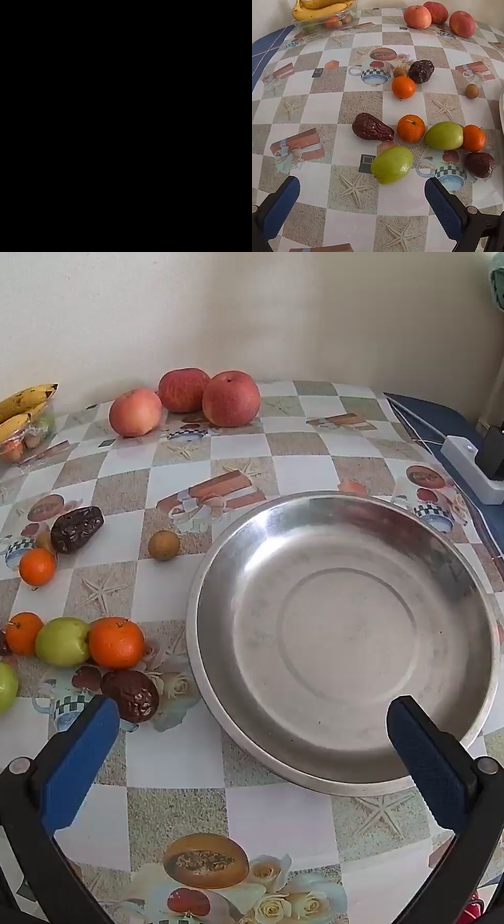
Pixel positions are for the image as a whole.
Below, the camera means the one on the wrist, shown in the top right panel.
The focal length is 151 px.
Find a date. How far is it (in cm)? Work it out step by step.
Location: (372, 130)
Opposite edges: (354, 120), (392, 139)
Size in the image = sqrt((392 - 354)^2 + (139 - 120)^2) = 42 px
Actual size ≈ 5.4 cm
Depth = focal length * actual size / size in the image = 151 * 5.4 / 42 = 19.4 cm
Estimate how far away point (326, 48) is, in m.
0.296
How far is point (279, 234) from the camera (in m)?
0.161
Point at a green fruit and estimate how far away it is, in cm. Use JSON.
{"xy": [392, 164], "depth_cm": 15.1}
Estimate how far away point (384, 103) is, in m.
0.222
